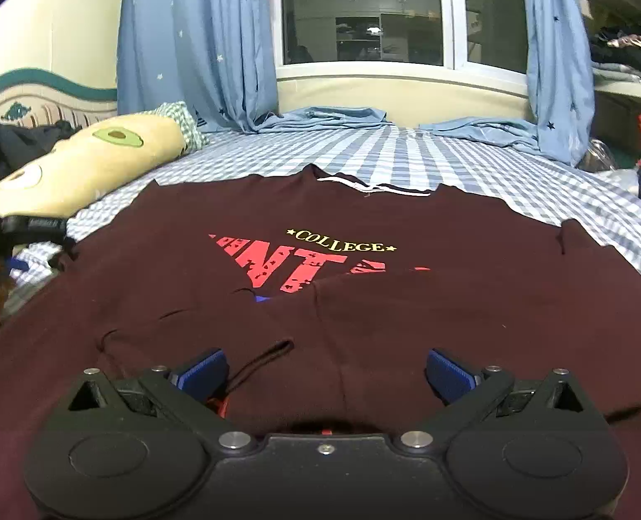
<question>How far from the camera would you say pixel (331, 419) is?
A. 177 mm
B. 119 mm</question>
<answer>B. 119 mm</answer>
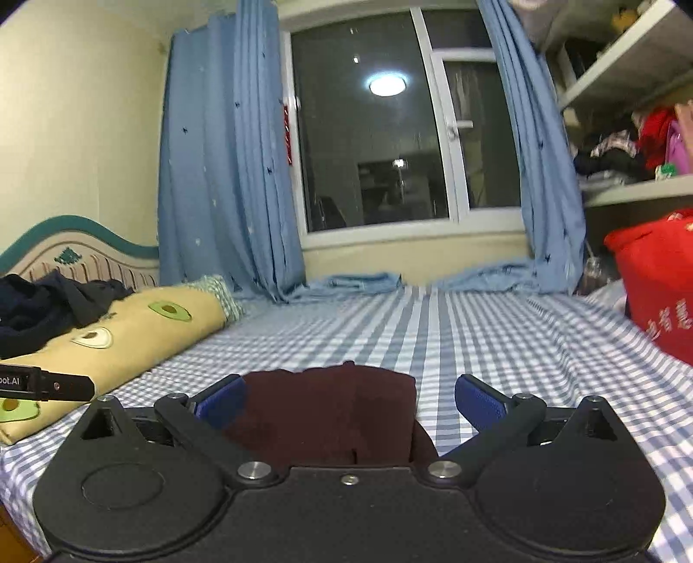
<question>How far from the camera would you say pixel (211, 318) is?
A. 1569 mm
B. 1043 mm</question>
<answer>B. 1043 mm</answer>
